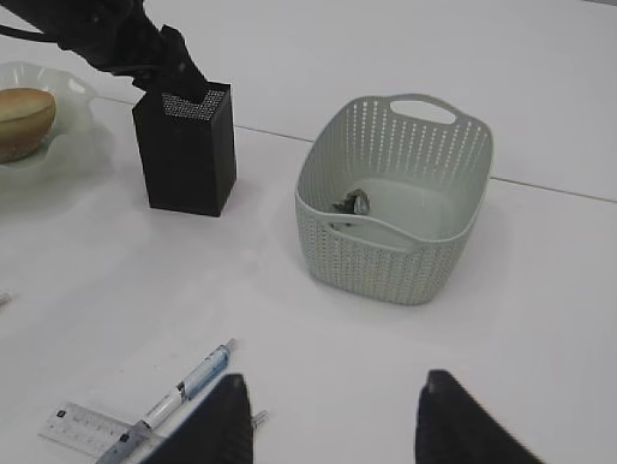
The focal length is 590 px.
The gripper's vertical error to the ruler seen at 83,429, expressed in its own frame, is 8 inches down.
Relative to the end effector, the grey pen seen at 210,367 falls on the left.
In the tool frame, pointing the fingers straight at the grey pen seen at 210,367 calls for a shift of 3 inches left and 7 inches down.
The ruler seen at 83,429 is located 14 inches from the end effector's fingertips.
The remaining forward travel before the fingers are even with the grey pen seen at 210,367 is 11 inches.
